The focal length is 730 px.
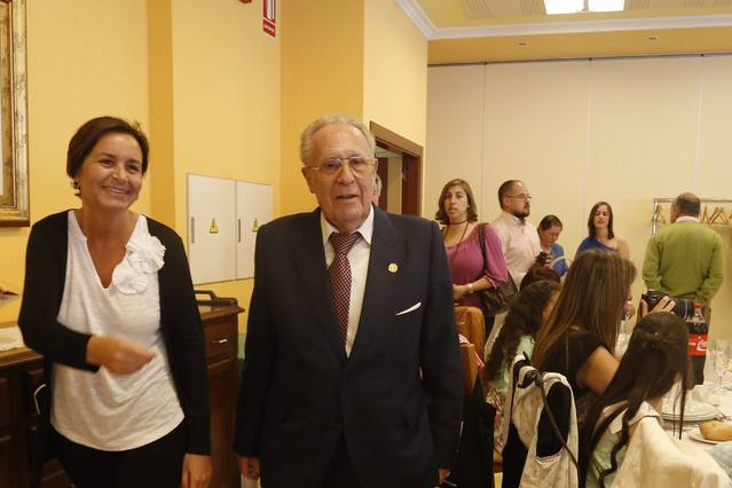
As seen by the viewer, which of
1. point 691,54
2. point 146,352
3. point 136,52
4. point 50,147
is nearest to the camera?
point 146,352

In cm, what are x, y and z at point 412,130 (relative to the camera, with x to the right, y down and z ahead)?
(38, -89, 610)

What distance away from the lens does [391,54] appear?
544 centimetres

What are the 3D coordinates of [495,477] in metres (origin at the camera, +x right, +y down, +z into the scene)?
(0.53, 0.96, 2.89)

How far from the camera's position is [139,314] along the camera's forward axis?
1.82 metres

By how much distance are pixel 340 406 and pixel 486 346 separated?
2.35 m

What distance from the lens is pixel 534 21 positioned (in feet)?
21.2

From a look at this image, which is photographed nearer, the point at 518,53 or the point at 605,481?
the point at 605,481

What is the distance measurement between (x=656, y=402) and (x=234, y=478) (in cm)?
224

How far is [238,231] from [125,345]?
268 centimetres

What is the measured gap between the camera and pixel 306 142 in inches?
73.9

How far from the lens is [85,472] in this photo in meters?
1.82

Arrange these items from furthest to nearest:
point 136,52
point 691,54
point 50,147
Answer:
point 691,54
point 136,52
point 50,147

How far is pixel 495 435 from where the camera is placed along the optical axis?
8.68ft

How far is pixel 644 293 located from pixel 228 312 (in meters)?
4.40

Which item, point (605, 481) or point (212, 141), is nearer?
point (605, 481)

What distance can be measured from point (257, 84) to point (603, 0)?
2900 millimetres

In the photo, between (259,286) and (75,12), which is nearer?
(259,286)

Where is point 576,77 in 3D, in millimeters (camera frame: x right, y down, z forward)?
(2066, -1588, 7404)

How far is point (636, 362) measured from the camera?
1.84 m

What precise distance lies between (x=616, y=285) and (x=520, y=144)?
5405 millimetres

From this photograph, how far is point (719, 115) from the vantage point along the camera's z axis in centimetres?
708

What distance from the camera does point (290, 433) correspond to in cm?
179
